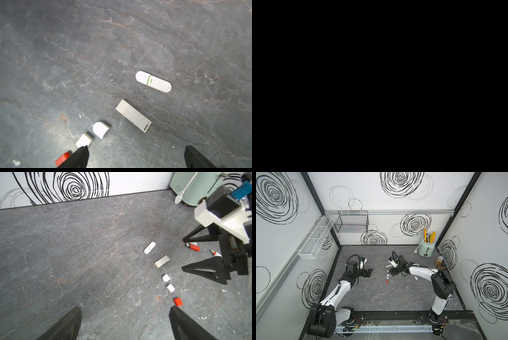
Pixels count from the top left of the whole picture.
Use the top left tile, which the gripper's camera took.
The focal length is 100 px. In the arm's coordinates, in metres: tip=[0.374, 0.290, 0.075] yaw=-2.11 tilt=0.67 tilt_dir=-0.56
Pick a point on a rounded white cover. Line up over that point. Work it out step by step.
Rounded white cover: pixel (101, 128)
Spot straight below the gripper: (136, 136)
Error right in the picture ≈ -0.052 m
Error up in the picture ≈ 0.011 m
Picture right, in the arm's axes = (cos(yaw), sin(yaw)) = (cos(-2.11), sin(-2.11)) = (-0.513, -0.858)
Picture up, in the arm's axes = (-sin(yaw), cos(yaw)) = (0.858, -0.513)
Move = error right × picture right + error up × picture up = -0.052 × (-0.513, -0.858) + 0.011 × (0.858, -0.513) = (0.036, 0.039) m
New position = tip + move = (0.374, 0.290) + (0.036, 0.039) = (0.410, 0.329) m
Length of the move = √(0.036² + 0.039²) = 0.053 m
Lined up already (within 0.02 m)? 0.053 ≥ 0.02, so no
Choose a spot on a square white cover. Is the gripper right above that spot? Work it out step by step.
Square white cover: pixel (84, 140)
Spot straight below the gripper: (136, 136)
Error right in the picture ≈ -0.075 m
Error up in the picture ≈ -0.004 m
Picture right, in the arm's axes = (cos(yaw), sin(yaw)) = (cos(-2.11), sin(-2.11)) = (-0.513, -0.858)
Picture up, in the arm's axes = (-sin(yaw), cos(yaw)) = (0.858, -0.513)
Move = error right × picture right + error up × picture up = -0.075 × (-0.513, -0.858) + (-0.004) × (0.858, -0.513) = (0.035, 0.066) m
New position = tip + move = (0.374, 0.290) + (0.035, 0.066) = (0.409, 0.356) m
Length of the move = √(0.035² + 0.066²) = 0.075 m
Lined up (within 0.02 m)? 0.075 ≥ 0.02, so no
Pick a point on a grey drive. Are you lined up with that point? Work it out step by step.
Grey drive: pixel (133, 115)
Spot straight below the gripper: (136, 136)
Error right in the picture ≈ -0.004 m
Error up in the picture ≈ 0.030 m
Picture right, in the arm's axes = (cos(yaw), sin(yaw)) = (cos(-2.11), sin(-2.11)) = (-0.513, -0.858)
Picture up, in the arm's axes = (-sin(yaw), cos(yaw)) = (0.858, -0.513)
Move = error right × picture right + error up × picture up = -0.004 × (-0.513, -0.858) + 0.030 × (0.858, -0.513) = (0.028, -0.012) m
New position = tip + move = (0.374, 0.290) + (0.028, -0.012) = (0.402, 0.278) m
Length of the move = √(0.028² + (-0.012)²) = 0.030 m
Lined up (within 0.02 m)? 0.030 ≥ 0.02, so no
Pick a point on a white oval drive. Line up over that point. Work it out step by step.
White oval drive: pixel (153, 81)
Spot straight below the gripper: (136, 136)
Error right in the picture ≈ 0.027 m
Error up in the picture ≈ 0.080 m
Picture right, in the arm's axes = (cos(yaw), sin(yaw)) = (cos(-2.11), sin(-2.11)) = (-0.513, -0.858)
Picture up, in the arm's axes = (-sin(yaw), cos(yaw)) = (0.858, -0.513)
Move = error right × picture right + error up × picture up = 0.027 × (-0.513, -0.858) + 0.080 × (0.858, -0.513) = (0.055, -0.064) m
New position = tip + move = (0.374, 0.290) + (0.055, -0.064) = (0.429, 0.226) m
Length of the move = √(0.055² + (-0.064)²) = 0.084 m
Lined up already (within 0.02 m)? 0.084 ≥ 0.02, so no
